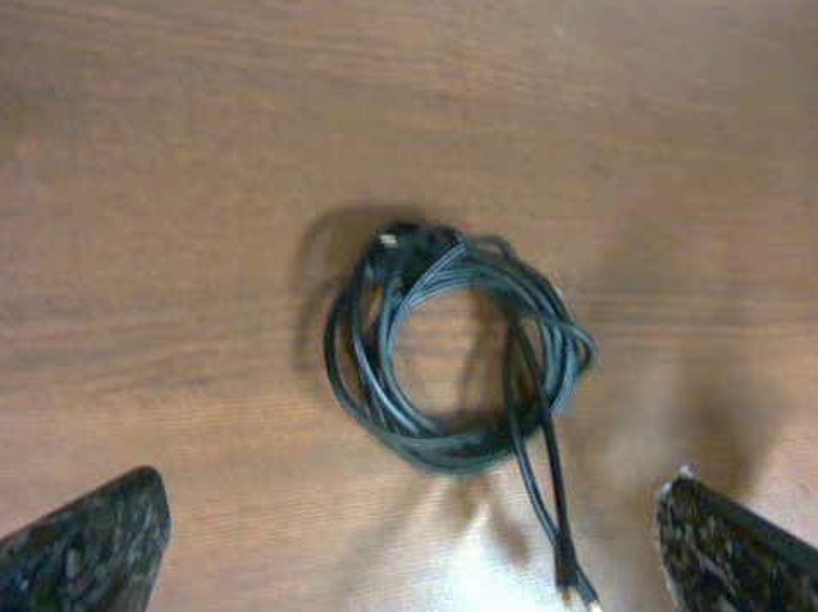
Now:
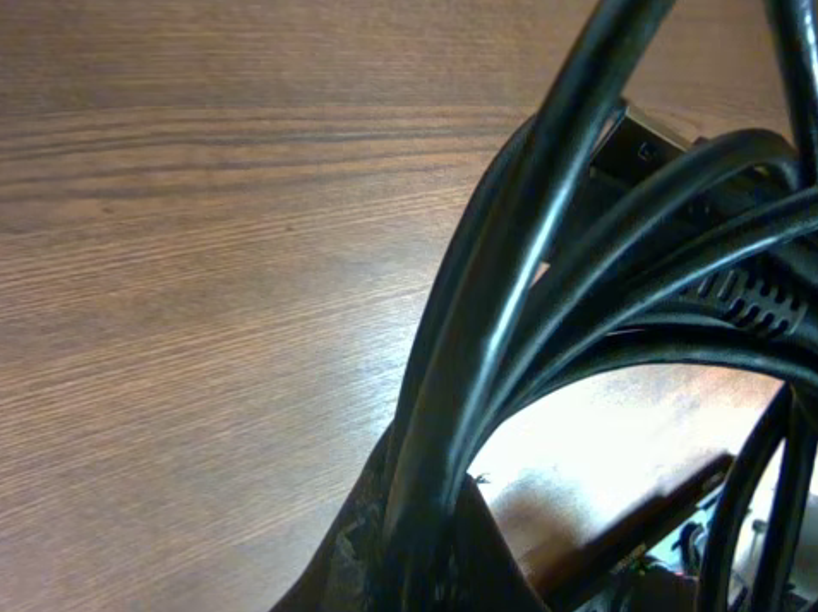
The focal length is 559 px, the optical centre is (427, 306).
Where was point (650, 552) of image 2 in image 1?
out of view
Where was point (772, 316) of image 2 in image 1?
moved
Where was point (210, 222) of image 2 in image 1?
[477, 377]
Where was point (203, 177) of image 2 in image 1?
[475, 341]
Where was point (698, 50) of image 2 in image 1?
out of view
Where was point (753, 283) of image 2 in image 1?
moved
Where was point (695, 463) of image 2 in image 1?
out of view
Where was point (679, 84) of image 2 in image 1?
out of view
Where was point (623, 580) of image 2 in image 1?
out of view
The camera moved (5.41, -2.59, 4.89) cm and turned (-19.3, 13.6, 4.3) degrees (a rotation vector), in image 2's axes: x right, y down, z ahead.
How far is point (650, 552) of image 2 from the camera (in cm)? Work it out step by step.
In image 1: out of view, so can't triangulate
Depth by eye ~ 44.1 cm
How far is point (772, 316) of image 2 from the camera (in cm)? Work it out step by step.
In image 1: it moved, so can't triangulate
Depth by eye ~ 9.9 cm
